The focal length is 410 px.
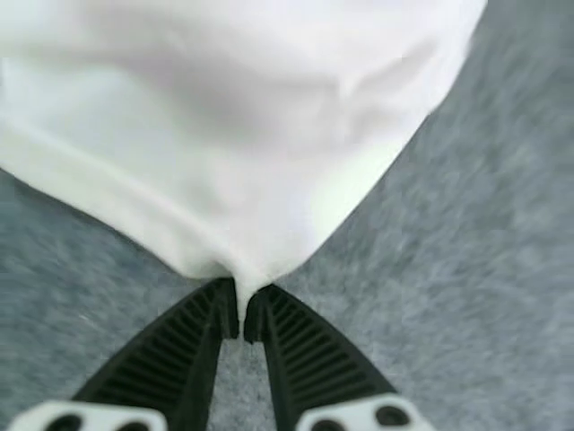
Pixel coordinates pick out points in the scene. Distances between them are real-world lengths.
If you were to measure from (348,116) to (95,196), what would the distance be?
0.079 m

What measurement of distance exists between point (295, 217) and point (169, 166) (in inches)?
1.62

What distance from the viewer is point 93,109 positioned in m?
0.120

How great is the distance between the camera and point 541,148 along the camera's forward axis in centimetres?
13.0

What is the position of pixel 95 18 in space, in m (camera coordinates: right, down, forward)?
(-0.053, -0.055, 0.116)

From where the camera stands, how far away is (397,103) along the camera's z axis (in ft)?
0.394

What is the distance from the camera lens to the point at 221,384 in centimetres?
13.7

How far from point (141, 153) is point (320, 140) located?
0.054 meters

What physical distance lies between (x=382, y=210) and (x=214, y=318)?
0.062m

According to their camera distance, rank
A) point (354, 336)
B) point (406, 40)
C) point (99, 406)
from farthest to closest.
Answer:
point (354, 336) → point (406, 40) → point (99, 406)

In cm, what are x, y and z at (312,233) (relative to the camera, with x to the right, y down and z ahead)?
(1.0, 0.7, 12.8)

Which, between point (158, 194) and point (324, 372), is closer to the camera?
point (324, 372)

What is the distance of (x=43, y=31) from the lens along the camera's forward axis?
0.117m

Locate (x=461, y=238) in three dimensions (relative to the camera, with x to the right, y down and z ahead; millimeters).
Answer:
(58, 9, 133)

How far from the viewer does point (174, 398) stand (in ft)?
0.266

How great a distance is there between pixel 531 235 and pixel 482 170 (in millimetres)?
27

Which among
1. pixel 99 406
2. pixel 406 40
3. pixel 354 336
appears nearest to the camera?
pixel 99 406

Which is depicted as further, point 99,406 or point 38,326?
point 38,326

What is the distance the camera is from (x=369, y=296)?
5.30 inches

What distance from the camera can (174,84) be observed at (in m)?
0.119

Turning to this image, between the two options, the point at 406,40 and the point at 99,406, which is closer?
the point at 99,406

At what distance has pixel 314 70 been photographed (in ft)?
0.379

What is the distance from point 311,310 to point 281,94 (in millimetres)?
61
